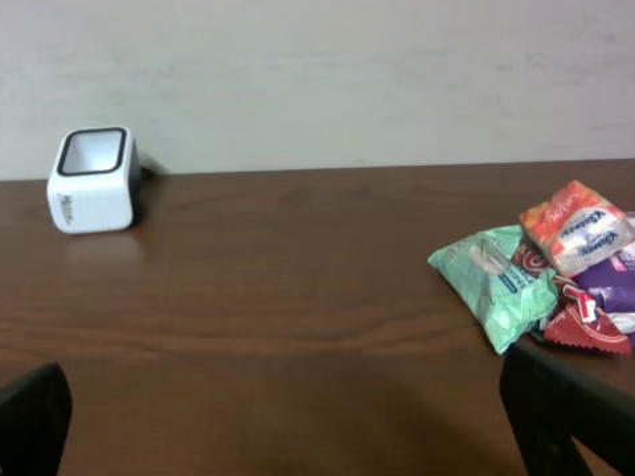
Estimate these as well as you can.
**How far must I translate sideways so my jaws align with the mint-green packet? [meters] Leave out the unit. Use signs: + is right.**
0.168

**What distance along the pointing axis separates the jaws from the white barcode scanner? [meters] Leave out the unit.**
0.373

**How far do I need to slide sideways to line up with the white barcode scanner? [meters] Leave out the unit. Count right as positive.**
-0.196

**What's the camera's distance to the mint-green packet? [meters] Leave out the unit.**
0.307

